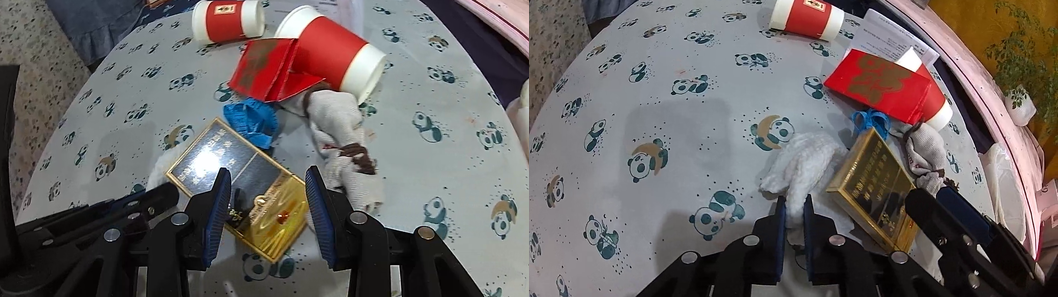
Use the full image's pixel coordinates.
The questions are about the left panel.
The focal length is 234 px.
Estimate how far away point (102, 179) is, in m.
0.201
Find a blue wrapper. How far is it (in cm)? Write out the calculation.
Position in the image: (251, 120)
Opposite edges: (222, 107), (277, 132)
Apparent size = √((277 − 222)² + (132 − 107)²) = 60 px
Physical size ≈ 4.8 cm
Depth = focal length × physical size ÷ apparent size = 234 × 4.8 ÷ 60 = 18.7 cm
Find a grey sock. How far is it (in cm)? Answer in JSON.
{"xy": [342, 142], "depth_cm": 14.7}
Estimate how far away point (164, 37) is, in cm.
39.1
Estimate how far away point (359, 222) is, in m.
0.074
